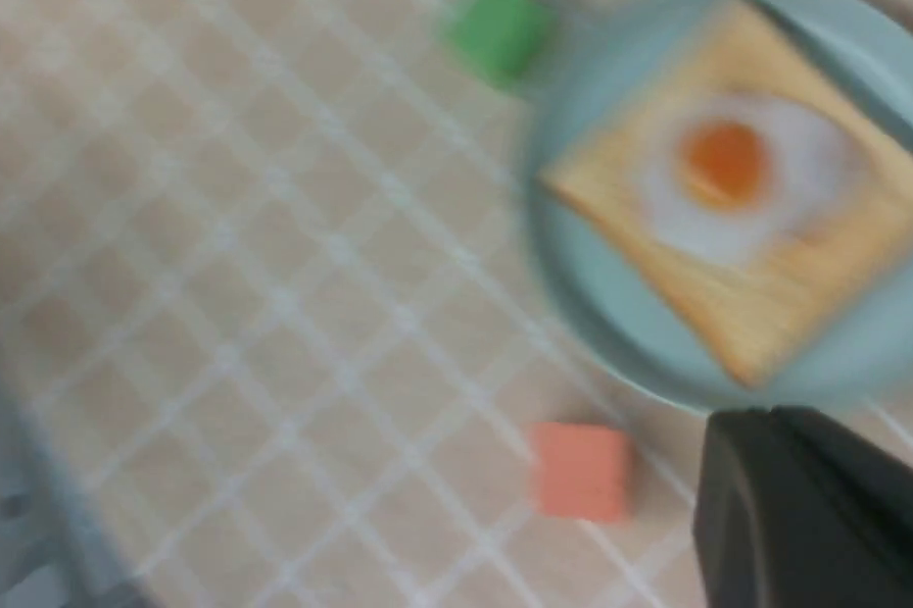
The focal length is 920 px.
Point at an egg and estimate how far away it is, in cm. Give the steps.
Location: (749, 170)
Endpoints: (649, 227), (829, 120)
Apparent span = √((829 − 649)² + (227 − 120)²) = 209 px
Actual span ≈ 8.3 cm
Distance from the camera = focal length × actual span / apparent span = 920 × 8.3 / 209 = 36.5 cm
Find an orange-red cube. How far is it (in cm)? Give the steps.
Location: (580, 451)
Endpoints: (576, 518), (583, 425)
Apparent span = √((583 − 576)² + (518 − 425)²) = 93 px
Actual span ≈ 3.6 cm
Distance from the camera = focal length × actual span / apparent span = 920 × 3.6 / 93 = 35.6 cm
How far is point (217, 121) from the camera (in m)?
0.477
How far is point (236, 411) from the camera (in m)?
0.445
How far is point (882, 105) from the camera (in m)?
0.394
